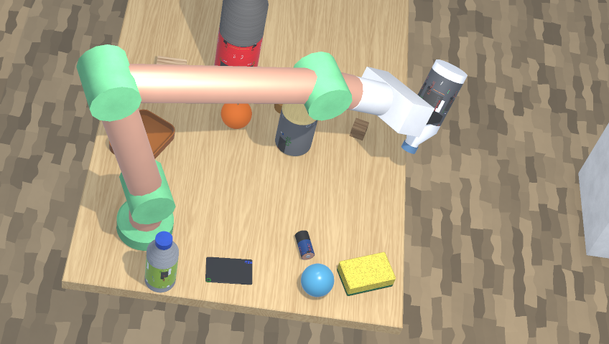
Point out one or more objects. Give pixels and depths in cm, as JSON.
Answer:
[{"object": "sponge", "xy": [365, 274], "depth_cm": 202.9}, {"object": "bottle", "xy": [161, 263], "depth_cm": 189.7}]

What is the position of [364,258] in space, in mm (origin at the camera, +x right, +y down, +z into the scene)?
(112, 161, 2049)

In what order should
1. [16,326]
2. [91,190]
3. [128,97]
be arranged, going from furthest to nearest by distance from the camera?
1. [16,326]
2. [91,190]
3. [128,97]

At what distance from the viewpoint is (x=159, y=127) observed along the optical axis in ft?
7.184

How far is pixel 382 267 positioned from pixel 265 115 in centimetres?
42.7

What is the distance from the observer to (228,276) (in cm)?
201.5

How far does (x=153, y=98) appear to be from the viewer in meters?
1.696

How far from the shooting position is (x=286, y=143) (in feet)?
7.125

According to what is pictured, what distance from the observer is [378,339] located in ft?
9.207

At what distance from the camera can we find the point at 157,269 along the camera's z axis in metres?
1.912

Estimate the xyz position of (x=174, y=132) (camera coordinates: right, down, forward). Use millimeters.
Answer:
(-257, -79, 2169)

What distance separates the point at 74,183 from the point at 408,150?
119.3cm

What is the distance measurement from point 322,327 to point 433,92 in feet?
3.195

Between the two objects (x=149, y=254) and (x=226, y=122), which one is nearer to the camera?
(x=149, y=254)

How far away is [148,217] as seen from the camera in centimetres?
194.3

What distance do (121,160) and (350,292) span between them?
498 mm

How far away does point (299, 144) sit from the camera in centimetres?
216.6

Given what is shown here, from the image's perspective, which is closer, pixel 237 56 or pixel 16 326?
pixel 237 56
